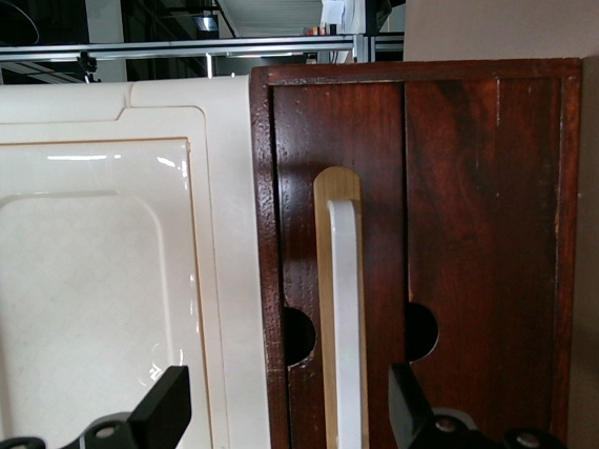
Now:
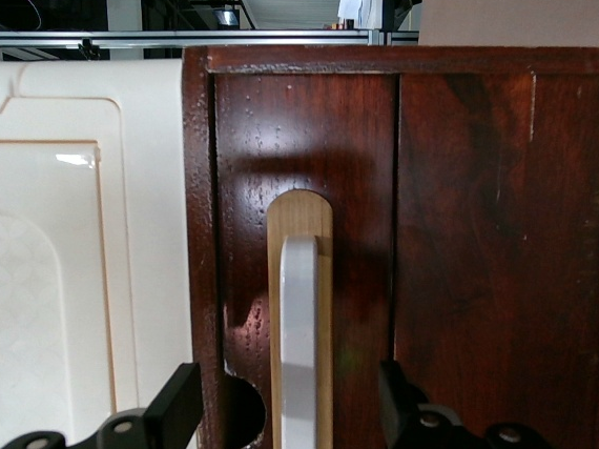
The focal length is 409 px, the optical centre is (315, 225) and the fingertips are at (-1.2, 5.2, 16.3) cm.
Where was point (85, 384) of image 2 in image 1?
[180, 319]
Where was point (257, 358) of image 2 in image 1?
[309, 292]
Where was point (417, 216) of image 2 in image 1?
[421, 182]
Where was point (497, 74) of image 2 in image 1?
[472, 79]
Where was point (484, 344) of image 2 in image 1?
[473, 273]
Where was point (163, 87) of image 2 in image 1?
[235, 96]
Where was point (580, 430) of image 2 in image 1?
[544, 334]
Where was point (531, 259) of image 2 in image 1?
[503, 209]
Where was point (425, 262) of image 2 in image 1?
[427, 215]
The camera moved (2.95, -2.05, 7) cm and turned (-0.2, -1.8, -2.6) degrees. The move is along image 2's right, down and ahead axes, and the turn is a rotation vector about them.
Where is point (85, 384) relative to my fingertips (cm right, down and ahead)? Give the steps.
Match in image 1: (180, 319)
Lens distortion: small
With the camera's turn undone = (180, 319) rotated by (0.2, 1.8, 2.6) degrees = (190, 311)
Shift in x = 190 − 85 = 105 px
Pixels from centre = 190 − 315 = -125 px
Depth = (focal length × move right − pixels from centre × move ahead) ÷ shift = (409 × 2.95 − (-125) × 7) ÷ 105 = (1206.55 − (-875)) ÷ 105 = 2081.55 ÷ 105 = 19.8 cm
Right of the camera = (x − centre x) × depth ÷ focal length = (85 − 315) × 19.8 ÷ 409 = -11.1 cm
Down from the camera = (y − centre y) × depth ÷ focal length = (384 − 225) × 19.8 ÷ 409 = 7.7 cm
Offset = (right, down, depth) − fingertips = (-11.1, 7.7, 19.8) − (-1.2, 5.2, 16.3) = (-9.9, 2.5, 3.5) cm
Between the fingers? no
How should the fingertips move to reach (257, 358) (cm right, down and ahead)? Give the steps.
Match in image 1: (309, 292)
Lens distortion: small
With the camera's turn undone = (309, 292) rotated by (0.2, 1.8, 2.6) degrees = (319, 290)
Shift in y = 290 − 358 = -68 px
Pixels from centre = 290 − 225 = 65 px
Depth = (focal length × move down − pixels from centre × move ahead) ÷ shift = (409 × (-2.05) − 65 × 7) ÷ (-68) = (-838.45 − 455) ÷ (-68) = -1293.45 ÷ (-68) = 19.0 cm
Right of the camera = (x − centre x) × depth ÷ focal length = (257 − 315) × 19.0 ÷ 409 = -2.7 cm
Down from the camera = (y − centre y) × depth ÷ focal length = (358 − 225) × 19.0 ÷ 409 = 6.2 cm
Offset = (right, down, depth) − fingertips = (-2.7, 6.2, 19.0) − (-1.2, 5.2, 16.3) = (-1.5, 1.0, 2.7) cm
Between the fingers? no
